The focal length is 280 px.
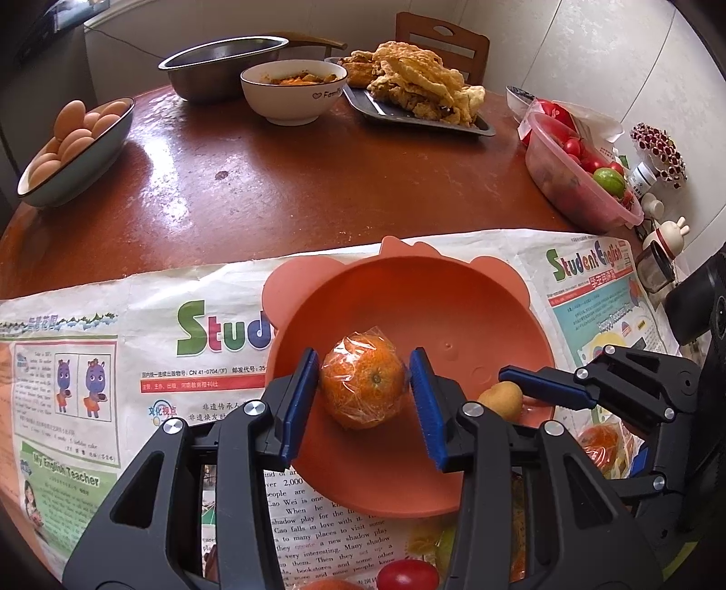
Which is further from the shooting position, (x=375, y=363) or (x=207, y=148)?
(x=207, y=148)

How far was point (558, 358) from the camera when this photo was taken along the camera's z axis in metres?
0.168

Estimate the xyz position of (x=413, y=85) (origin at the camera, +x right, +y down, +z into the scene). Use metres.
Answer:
(0.065, -0.268, 0.289)

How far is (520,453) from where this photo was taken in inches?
2.45

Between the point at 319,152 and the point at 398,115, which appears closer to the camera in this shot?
the point at 319,152

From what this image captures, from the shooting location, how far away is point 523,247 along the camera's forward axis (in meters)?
0.213

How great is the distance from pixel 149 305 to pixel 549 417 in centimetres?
24.1

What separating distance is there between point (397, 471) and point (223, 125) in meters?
0.349

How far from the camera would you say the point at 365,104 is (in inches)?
12.21

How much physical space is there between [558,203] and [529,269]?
0.143m

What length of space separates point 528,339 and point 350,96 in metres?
0.316

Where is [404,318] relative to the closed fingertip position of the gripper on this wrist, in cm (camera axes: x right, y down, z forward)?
(2.4, -1.9, 2.7)

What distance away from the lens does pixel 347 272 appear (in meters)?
0.142

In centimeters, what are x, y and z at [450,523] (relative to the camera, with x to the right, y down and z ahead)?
(4.7, 12.5, 10.6)

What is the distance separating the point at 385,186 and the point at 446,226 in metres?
0.062

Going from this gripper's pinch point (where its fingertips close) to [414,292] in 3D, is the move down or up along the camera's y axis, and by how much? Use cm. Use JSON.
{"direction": "up", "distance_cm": 3.4}

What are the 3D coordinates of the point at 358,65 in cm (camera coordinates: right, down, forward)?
(-0.7, -34.7, 32.9)

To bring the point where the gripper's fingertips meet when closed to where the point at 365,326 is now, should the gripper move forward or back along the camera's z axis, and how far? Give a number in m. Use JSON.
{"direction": "forward", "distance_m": 0.020}

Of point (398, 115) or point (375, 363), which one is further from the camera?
point (398, 115)

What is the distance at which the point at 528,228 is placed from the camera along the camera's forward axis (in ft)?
0.787

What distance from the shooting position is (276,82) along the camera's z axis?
0.250 metres

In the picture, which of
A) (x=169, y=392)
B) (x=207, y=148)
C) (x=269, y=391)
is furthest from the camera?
(x=207, y=148)

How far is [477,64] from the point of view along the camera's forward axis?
77.8cm

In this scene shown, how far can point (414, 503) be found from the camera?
3.77 inches

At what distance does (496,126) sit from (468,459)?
1.596 ft

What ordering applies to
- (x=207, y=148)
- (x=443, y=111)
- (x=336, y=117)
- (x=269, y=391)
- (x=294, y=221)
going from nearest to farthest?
(x=269, y=391)
(x=294, y=221)
(x=207, y=148)
(x=336, y=117)
(x=443, y=111)

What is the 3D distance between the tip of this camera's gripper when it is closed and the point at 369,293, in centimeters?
3.9
